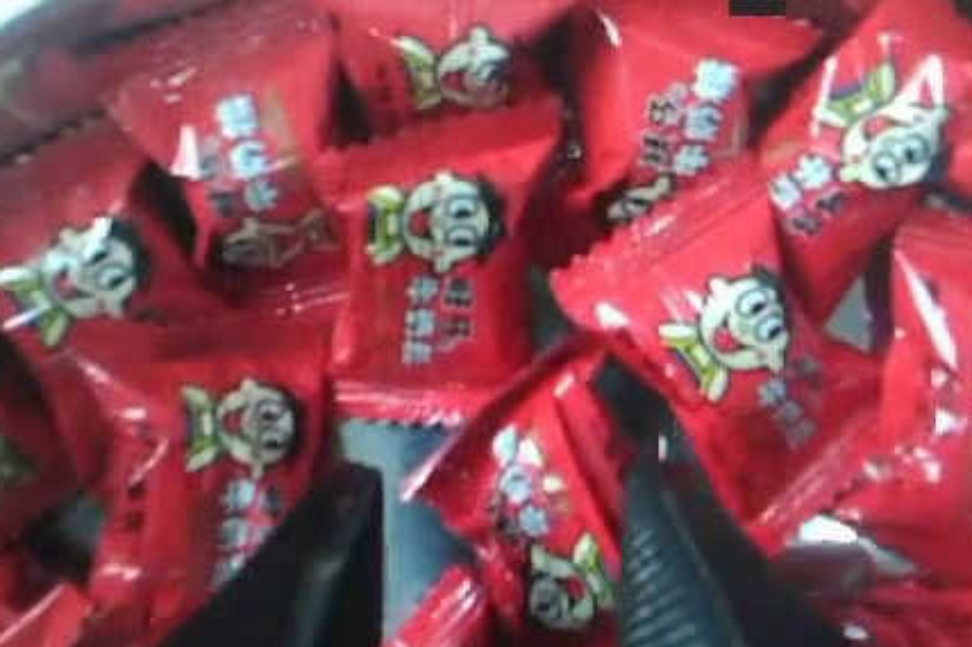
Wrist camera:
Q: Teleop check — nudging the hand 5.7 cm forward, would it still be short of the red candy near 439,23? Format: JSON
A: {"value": false}
